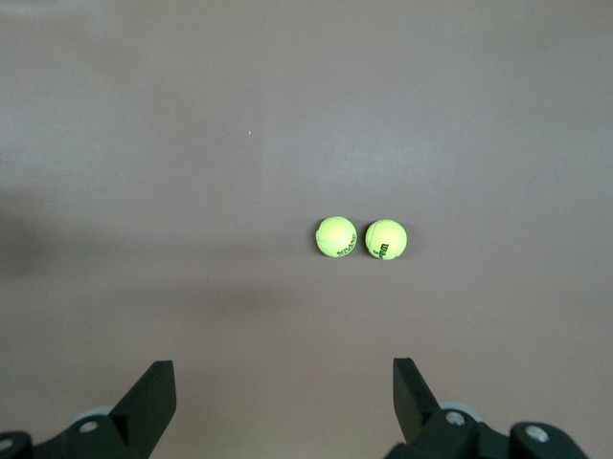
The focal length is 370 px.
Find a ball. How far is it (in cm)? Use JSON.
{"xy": [335, 236], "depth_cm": 58.6}
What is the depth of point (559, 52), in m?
0.613
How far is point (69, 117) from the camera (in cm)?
62.1
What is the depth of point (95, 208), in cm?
64.1
